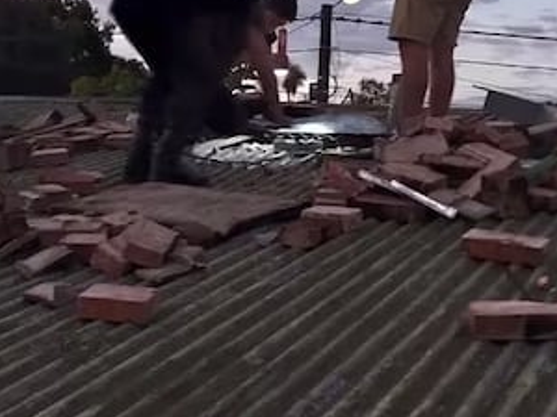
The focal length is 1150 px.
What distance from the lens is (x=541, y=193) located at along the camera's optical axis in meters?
5.04

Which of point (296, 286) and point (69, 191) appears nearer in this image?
point (296, 286)

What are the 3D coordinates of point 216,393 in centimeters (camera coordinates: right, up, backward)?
(-16, -47, -290)

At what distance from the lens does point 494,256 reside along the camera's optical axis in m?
4.11

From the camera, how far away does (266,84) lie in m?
7.24

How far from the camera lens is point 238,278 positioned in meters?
4.07

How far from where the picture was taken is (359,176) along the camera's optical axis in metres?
5.34

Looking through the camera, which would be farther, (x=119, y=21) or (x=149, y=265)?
(x=119, y=21)

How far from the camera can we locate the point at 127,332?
349 centimetres

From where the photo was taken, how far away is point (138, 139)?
20.3ft

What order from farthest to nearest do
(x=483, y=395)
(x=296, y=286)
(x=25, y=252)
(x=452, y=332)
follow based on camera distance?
1. (x=25, y=252)
2. (x=296, y=286)
3. (x=452, y=332)
4. (x=483, y=395)

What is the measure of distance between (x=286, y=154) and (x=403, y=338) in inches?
146

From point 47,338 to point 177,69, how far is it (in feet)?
9.17

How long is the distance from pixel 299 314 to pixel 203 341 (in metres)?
0.38

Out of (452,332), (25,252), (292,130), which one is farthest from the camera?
(292,130)

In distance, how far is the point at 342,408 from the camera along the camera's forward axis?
276 centimetres

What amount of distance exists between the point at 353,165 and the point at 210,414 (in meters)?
3.35

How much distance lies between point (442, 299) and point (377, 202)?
1377 mm

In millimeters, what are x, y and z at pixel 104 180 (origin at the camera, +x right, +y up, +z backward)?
(-947, 152, -6210)

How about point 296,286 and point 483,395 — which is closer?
point 483,395

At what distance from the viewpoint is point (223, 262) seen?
4342mm

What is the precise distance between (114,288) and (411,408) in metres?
1.29

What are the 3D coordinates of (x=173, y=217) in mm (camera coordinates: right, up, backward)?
(-443, -39, -4824)
